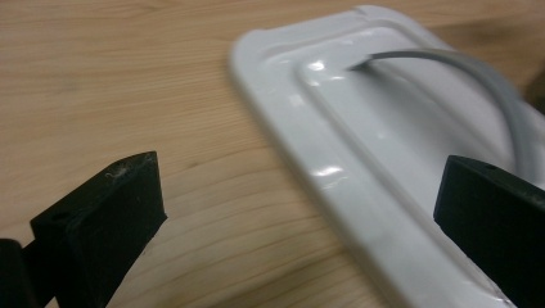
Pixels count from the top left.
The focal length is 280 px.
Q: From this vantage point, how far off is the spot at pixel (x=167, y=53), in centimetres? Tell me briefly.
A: Seen from the camera, the spot at pixel (x=167, y=53) lies at a depth of 19cm.
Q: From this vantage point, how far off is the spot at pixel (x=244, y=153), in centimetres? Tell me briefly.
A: Seen from the camera, the spot at pixel (x=244, y=153) lies at a depth of 15cm.
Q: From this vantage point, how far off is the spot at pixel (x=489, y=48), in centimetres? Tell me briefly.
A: Seen from the camera, the spot at pixel (x=489, y=48) lies at a depth of 25cm.
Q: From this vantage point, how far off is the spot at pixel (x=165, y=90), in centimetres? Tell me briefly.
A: Seen from the camera, the spot at pixel (x=165, y=90) lies at a depth of 17cm.
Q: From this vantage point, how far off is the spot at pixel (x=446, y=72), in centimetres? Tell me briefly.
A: Seen from the camera, the spot at pixel (x=446, y=72) lies at a depth of 22cm.
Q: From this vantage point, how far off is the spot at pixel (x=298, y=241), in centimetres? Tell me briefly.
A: Seen from the camera, the spot at pixel (x=298, y=241) lies at a depth of 13cm.
